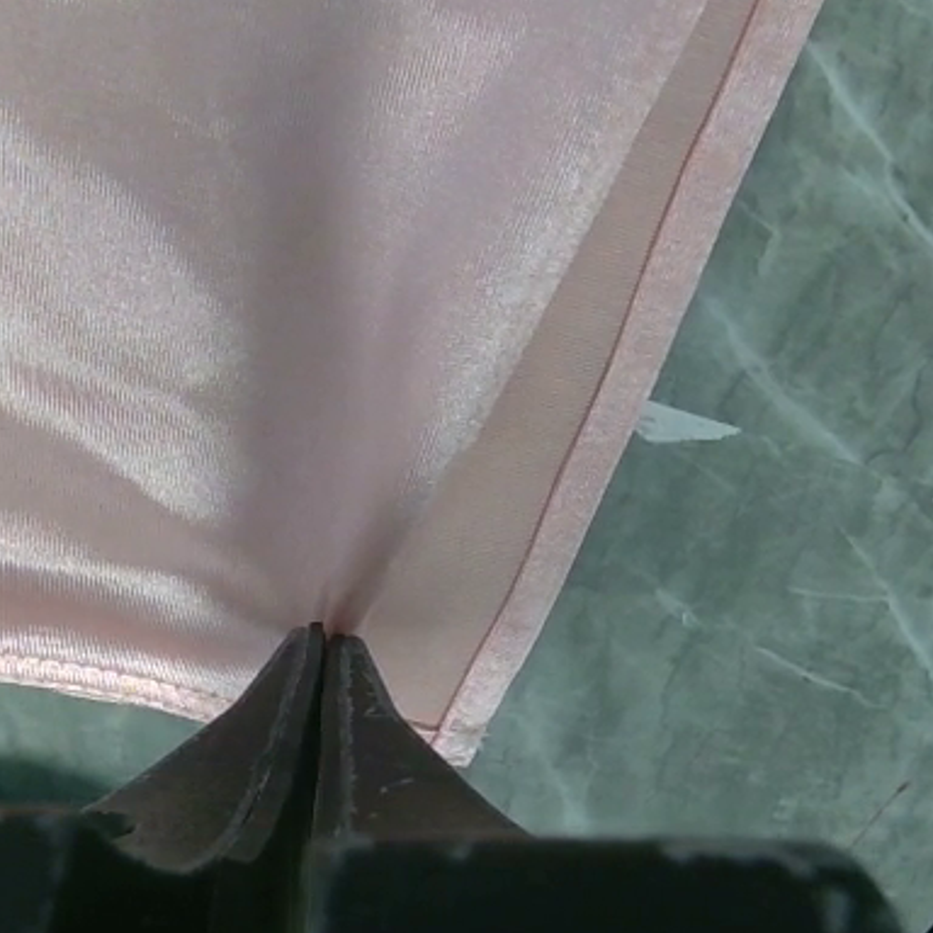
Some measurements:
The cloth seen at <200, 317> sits 5.5 cm from the gripper's fingertips.
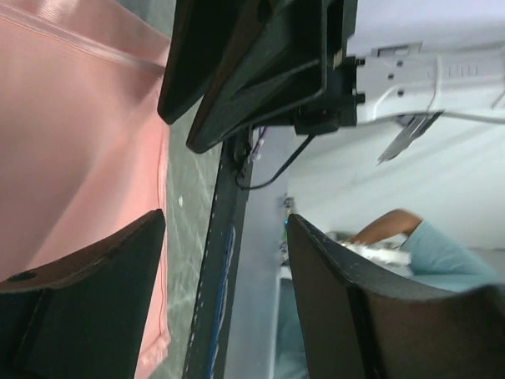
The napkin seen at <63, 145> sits 8.4 cm from the gripper's fingertips.
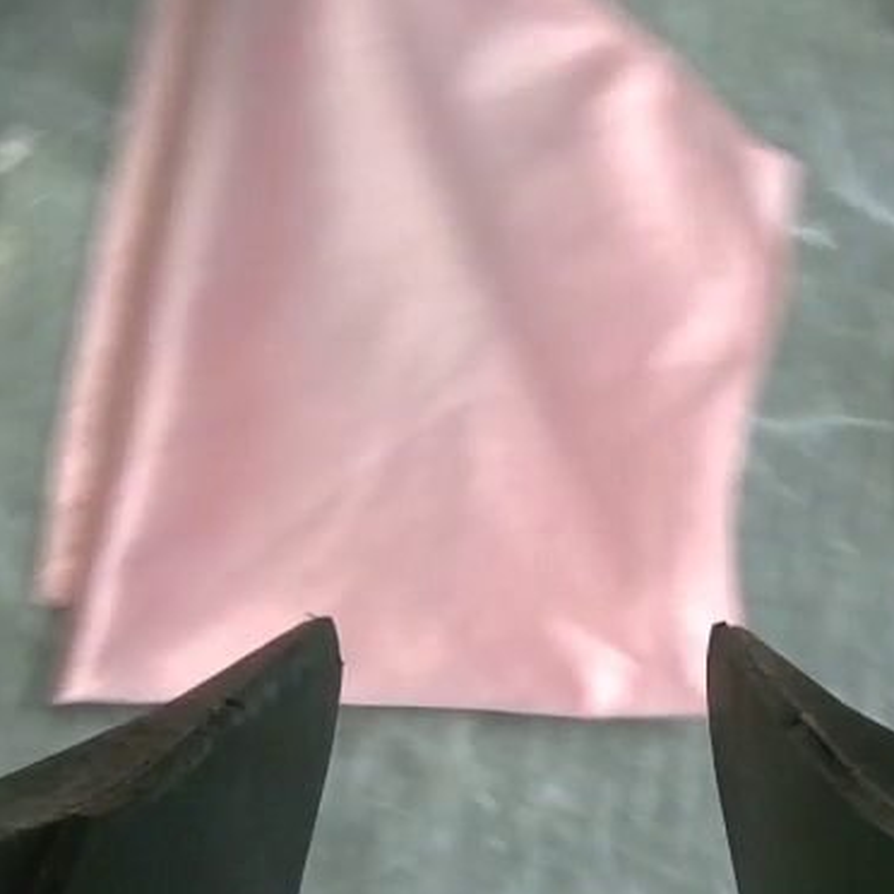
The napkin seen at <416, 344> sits 16.5 cm from the gripper's fingertips.
